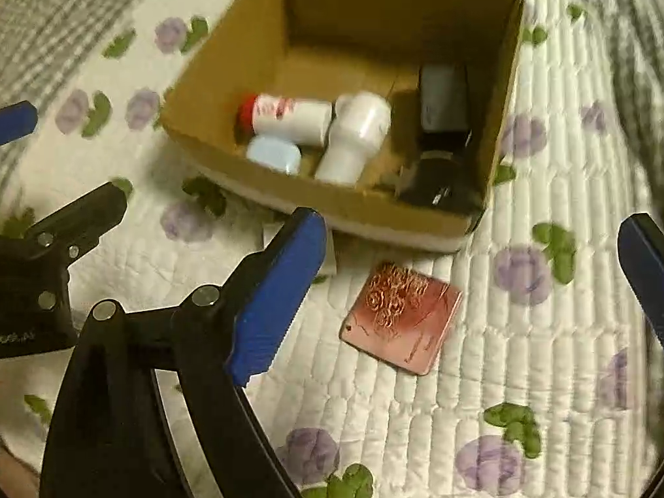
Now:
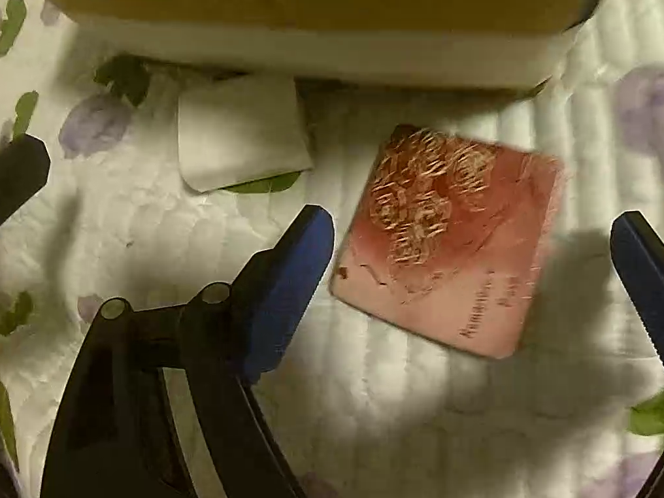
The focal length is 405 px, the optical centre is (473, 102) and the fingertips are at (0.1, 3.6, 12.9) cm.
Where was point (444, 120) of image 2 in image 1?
[406, 260]
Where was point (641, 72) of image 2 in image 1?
[509, 249]
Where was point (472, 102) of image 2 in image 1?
[421, 254]
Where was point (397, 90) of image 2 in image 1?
[383, 243]
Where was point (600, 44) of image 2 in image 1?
[492, 232]
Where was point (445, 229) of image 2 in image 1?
[402, 313]
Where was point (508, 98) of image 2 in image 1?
[439, 254]
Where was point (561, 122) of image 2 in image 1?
[465, 269]
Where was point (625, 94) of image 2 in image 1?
[500, 259]
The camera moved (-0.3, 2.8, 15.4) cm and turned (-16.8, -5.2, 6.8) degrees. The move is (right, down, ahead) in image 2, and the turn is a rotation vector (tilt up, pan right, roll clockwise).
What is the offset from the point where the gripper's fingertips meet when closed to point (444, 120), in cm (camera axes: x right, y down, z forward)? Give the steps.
In image 1: (406, 260)
Lens distortion: too large to triangulate
Depth by eye: about 15.3 cm
Right of the camera = (x - centre x) * depth / focal length = (444 - 473) * 15.3 / 405 = -1.1 cm
Down from the camera = (y - centre y) * depth / focal length = (120 - 102) * 15.3 / 405 = 0.7 cm
Offset = (right, down, depth) - fingertips = (-1.1, 0.7, 15.3) - (0.1, 3.6, 12.9) = (-1.2, -2.9, 2.4) cm
Would closing now pinch that exact spot? no
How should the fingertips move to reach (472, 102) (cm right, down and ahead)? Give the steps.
In image 1: (421, 254)
Lens distortion: too large to triangulate
Depth by eye: about 15.5 cm
Right of the camera = (x - centre x) * depth / focal length = (472 - 473) * 15.5 / 405 = 0.0 cm
Down from the camera = (y - centre y) * depth / focal length = (102 - 102) * 15.5 / 405 = 0.0 cm
Offset = (right, down, depth) - fingertips = (0.0, 0.0, 15.5) - (0.1, 3.6, 12.9) = (-0.1, -3.6, 2.6) cm
Would closing now pinch that exact spot? no
